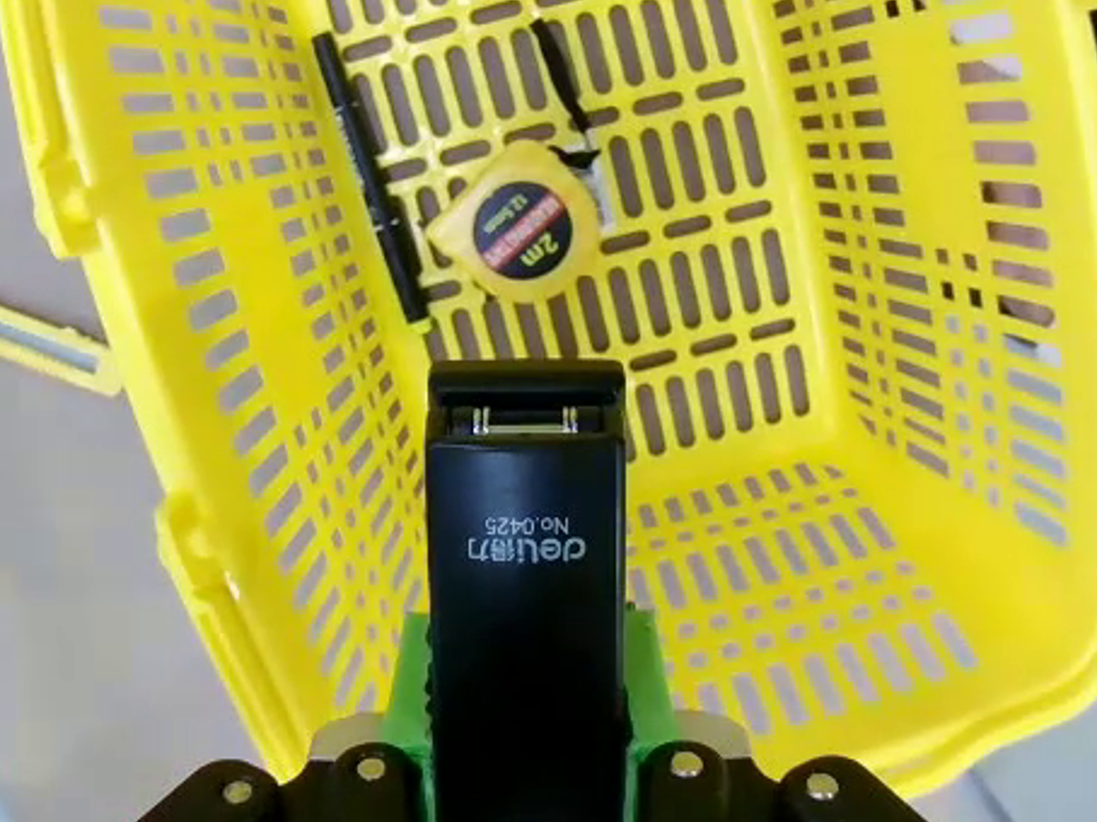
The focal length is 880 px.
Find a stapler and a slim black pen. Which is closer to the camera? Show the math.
Stapler: pixel (525, 627), depth ≈ 11.2 cm
Slim black pen: pixel (370, 172), depth ≈ 34.4 cm
Compare the depths: 11.2 < 34.4
Closer to the camera: stapler
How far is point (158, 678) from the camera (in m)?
0.43
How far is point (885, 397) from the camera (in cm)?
33.7
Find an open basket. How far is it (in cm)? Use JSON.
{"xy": [907, 276], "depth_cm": 29.5}
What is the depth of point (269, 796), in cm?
9.5
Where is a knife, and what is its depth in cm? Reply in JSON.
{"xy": [1, 322], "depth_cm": 36.6}
